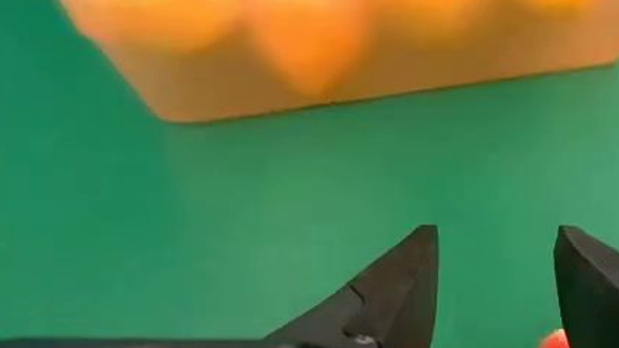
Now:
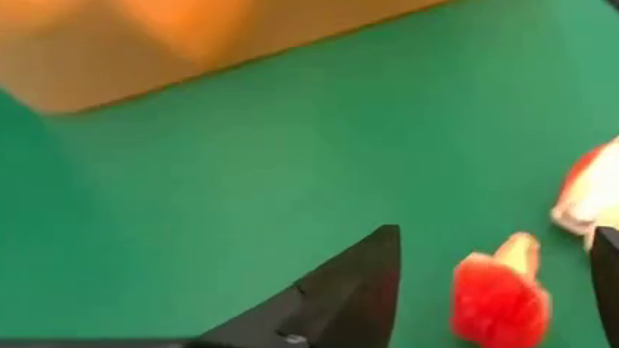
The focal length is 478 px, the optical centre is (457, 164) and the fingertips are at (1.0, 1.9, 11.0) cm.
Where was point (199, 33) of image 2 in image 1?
[315, 71]
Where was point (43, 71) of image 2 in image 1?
[175, 85]
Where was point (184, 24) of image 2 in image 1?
[306, 62]
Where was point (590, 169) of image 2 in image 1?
out of view
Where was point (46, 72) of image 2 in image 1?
[177, 87]
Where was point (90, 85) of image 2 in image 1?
[208, 102]
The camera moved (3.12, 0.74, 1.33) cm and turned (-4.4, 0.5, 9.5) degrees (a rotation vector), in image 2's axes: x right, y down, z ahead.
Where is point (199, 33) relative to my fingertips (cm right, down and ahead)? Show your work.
In image 1: (315, 71)
Lens distortion: small
With the camera's turn undone = (315, 71) rotated by (4.4, -0.5, -9.5) degrees = (291, 58)
Shift in x = 291 − 199 = 92 px
Pixels from centre = 291 − 457 = -166 px
Depth = (focal length × move right − pixels from centre × move ahead) / shift = (478 × 3.12 − (-166) × 1.33) / 92 = (1491.36 − (-220.78)) / 92 = 1712.14 / 92 = 18.6 cm
Right of the camera ≈ -10.2 cm
Down from the camera ≈ -5.2 cm
From the fingertips = (right, down, depth) − fingertips = (-10.2, -5.2, 18.6) − (1.0, 1.9, 11.0) = (-11.2, -7.1, 7.6) cm
Between the fingers? no
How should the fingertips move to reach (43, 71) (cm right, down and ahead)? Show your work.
In image 1: (175, 85)
Lens distortion: small
With the camera's turn undone = (175, 85) rotated by (4.4, -0.5, -9.5) degrees = (154, 96)
Shift in x = 154 − 43 = 111 px
Pixels from centre = 154 − 457 = -303 px
Depth = (focal length × move right − pixels from centre × move ahead) / shift = (478 × 3.12 − (-303) × 1.33) / 111 = (1491.36 − (-402.99)) / 111 = 1894.35 / 111 = 17.1 cm
Right of the camera ≈ -15.1 cm
Down from the camera ≈ -3.4 cm
From the fingertips = (right, down, depth) − fingertips = (-15.1, -3.4, 17.1) − (1.0, 1.9, 11.0) = (-16.1, -5.3, 6.1) cm
Between the fingers? no
